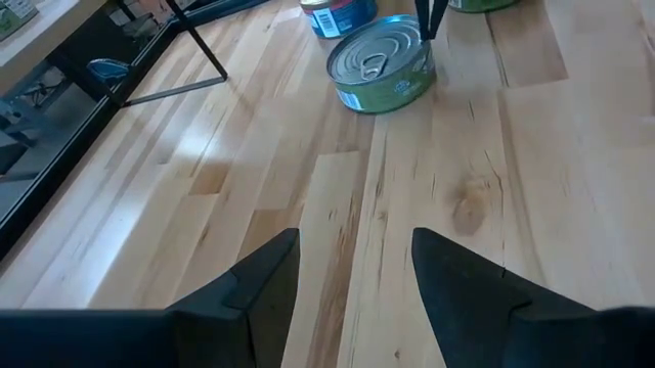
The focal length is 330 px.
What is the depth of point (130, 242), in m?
0.291
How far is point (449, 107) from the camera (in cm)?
24.1
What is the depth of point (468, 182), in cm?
20.0
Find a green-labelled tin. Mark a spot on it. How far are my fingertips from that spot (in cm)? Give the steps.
Where the fingertips would meet: pixel (360, 244), depth ≈ 11.0 cm
Green-labelled tin: pixel (381, 62), depth ≈ 25.3 cm
Ahead = object depth - fingertip depth = 25.3 - 11.0 = 14.3 cm
Right of the fingertips ≈ 2.9 cm
Down from the fingertips ≈ -11.4 cm
Total distance = √(ahead² + right² + down²) = √(14.3² + 2.9² + (-11.4)²) = 18.5 cm
